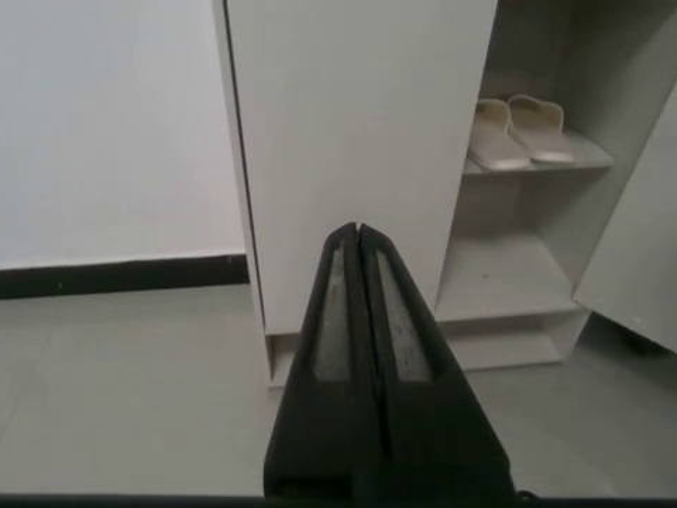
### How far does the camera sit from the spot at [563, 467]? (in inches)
Somewhere near 26 inches.

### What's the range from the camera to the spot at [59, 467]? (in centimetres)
Estimated at 62 centimetres.

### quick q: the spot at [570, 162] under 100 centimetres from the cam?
Yes

